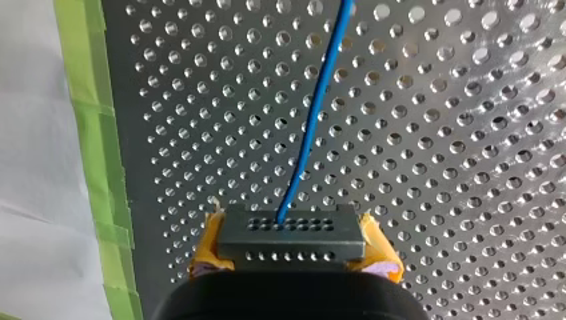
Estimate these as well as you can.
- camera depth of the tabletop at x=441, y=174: 277mm.
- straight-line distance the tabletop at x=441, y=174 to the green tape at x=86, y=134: 289mm.
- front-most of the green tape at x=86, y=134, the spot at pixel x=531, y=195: The spot at pixel x=531, y=195.
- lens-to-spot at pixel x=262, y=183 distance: 322mm.
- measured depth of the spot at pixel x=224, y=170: 326mm.
